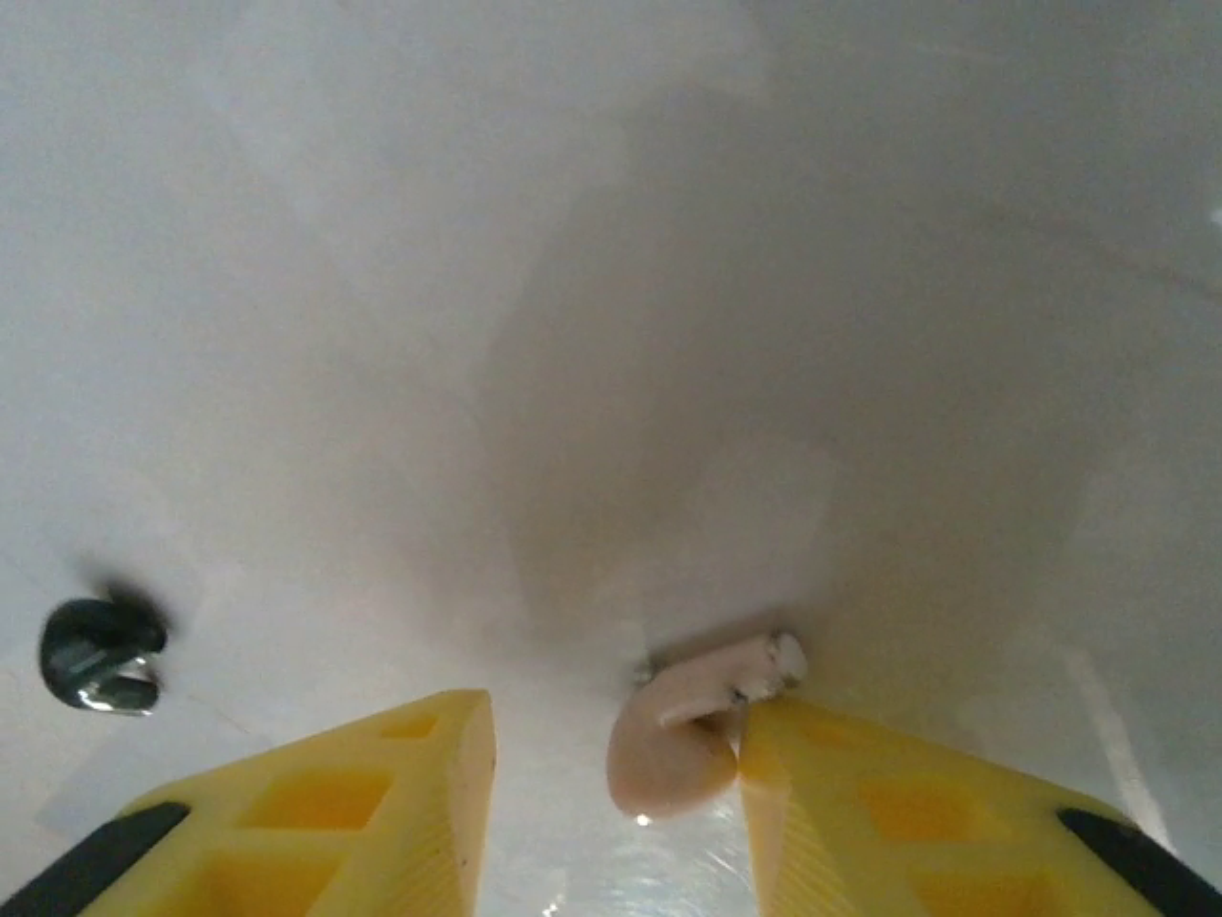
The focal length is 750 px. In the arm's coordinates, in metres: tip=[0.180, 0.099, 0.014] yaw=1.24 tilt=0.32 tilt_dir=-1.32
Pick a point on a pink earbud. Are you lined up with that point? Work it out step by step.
Pink earbud: pixel (684, 736)
Going straight down, the gripper lands at: (618, 726)
Gap right in the image: about 0.008 m
Gap up in the image: about 0.006 m
Image right, in the arm's axes = (cos(yaw), sin(yaw)) = (cos(1.24), sin(1.24)) = (0.325, 0.946)
Image up, in the arm's axes = (-sin(yaw), cos(yaw)) = (-0.946, 0.325)
Move = gap right * image right + gap up * image up = 0.008 * (0.325, 0.946) + 0.006 * (-0.946, 0.325) = (-0.003, 0.010) m
Target = tip + move = (0.180, 0.099) + (-0.003, 0.010) = (0.177, 0.109) m
Length of the move = sqrt((-0.003)^2 + 0.010^2) = 0.010 m
Lined up (within 0.02 m)? 0.010 < 0.02, so yes
